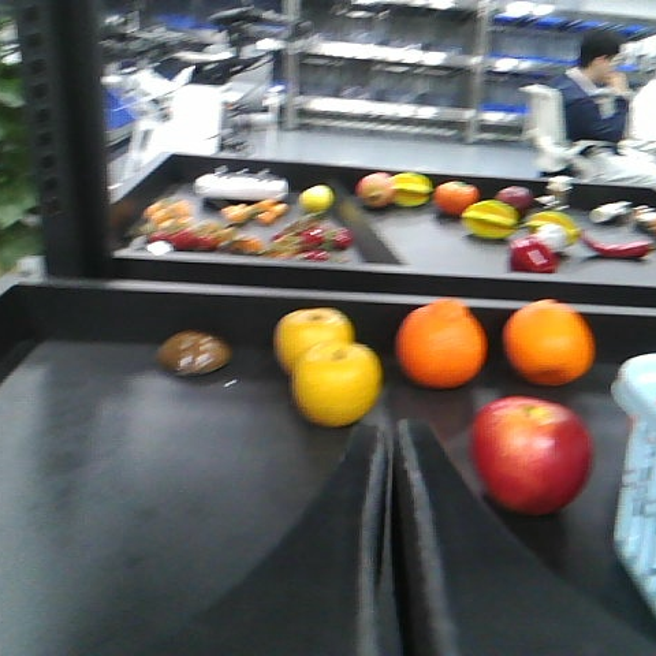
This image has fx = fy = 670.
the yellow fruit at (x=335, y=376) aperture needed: 0.089 m.
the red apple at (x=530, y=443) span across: 0.096 m.
